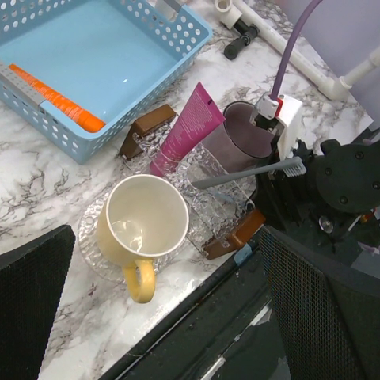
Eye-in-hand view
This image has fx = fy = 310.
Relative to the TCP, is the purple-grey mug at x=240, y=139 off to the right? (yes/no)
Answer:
Yes.
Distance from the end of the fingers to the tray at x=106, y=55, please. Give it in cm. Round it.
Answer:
roughly 42 cm
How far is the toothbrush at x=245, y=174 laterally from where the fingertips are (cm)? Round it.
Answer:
Looks like 8 cm right.
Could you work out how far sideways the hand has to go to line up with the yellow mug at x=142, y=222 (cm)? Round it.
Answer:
It's 4 cm left.
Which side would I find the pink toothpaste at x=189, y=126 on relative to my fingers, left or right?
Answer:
Hmm, right.
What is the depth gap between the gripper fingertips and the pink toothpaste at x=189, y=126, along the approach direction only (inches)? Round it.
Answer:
7 in from the fingertips.
